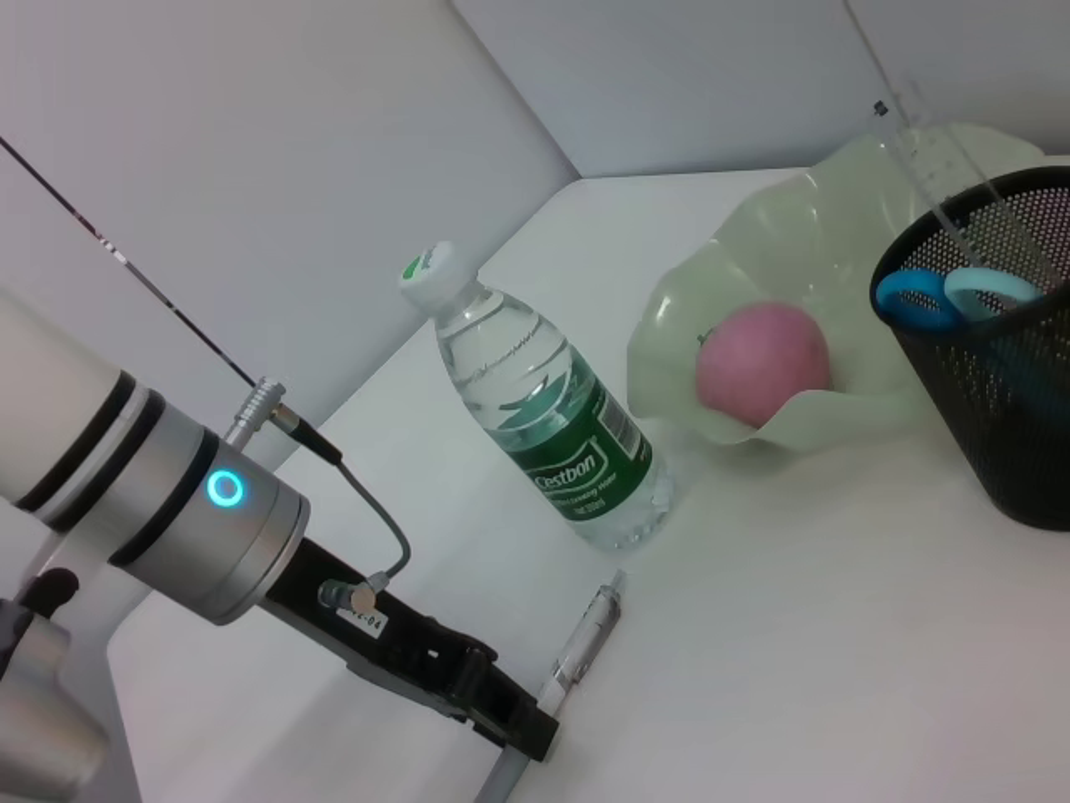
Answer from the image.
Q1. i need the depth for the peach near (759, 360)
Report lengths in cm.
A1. The peach near (759, 360) appears at a camera distance of 47.6cm.

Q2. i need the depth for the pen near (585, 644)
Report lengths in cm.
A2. The pen near (585, 644) appears at a camera distance of 47.1cm.

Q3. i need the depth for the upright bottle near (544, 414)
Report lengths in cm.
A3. The upright bottle near (544, 414) appears at a camera distance of 47.2cm.

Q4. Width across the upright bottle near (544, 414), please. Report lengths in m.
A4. Measured across, the upright bottle near (544, 414) comes to 0.060m.

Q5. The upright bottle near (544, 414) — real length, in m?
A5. Measured along its longest side, the upright bottle near (544, 414) is about 0.180m.

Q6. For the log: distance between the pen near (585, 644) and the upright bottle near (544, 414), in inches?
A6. The distance from the pen near (585, 644) to the upright bottle near (544, 414) is 4.3in.

